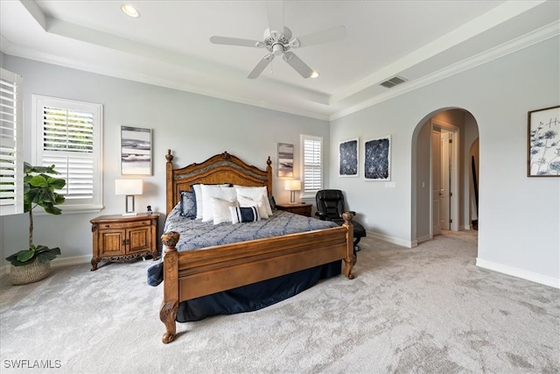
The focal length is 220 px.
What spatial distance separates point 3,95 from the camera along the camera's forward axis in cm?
223

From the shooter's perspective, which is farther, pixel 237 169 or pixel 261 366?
pixel 237 169

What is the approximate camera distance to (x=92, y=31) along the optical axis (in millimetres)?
2689

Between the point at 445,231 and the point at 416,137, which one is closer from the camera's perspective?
the point at 416,137

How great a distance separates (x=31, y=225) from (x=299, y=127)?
4.75 m

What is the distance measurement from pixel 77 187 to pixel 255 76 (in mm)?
3050

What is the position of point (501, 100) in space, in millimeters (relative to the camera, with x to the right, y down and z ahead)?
(2916, -1139, 2861)

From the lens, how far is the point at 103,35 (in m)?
2.75

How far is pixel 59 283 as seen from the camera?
8.46 feet

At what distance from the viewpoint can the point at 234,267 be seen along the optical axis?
1.96 meters

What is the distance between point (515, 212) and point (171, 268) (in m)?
3.99

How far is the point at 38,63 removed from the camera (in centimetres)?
301

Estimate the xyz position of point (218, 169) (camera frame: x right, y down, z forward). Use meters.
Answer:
(-1.19, -0.34, 4.20)

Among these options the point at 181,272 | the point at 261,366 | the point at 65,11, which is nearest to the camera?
the point at 261,366

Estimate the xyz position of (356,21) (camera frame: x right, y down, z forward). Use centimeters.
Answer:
(90, -194, 255)

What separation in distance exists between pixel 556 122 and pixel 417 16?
6.39 feet

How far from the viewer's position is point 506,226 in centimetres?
284

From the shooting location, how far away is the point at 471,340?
166 cm

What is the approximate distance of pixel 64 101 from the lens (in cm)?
313

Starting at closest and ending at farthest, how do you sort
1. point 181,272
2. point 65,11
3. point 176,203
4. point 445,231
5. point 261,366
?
point 261,366 < point 181,272 < point 65,11 < point 176,203 < point 445,231

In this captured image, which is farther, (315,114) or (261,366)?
(315,114)

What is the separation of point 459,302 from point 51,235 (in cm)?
516

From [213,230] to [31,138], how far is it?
2.95m
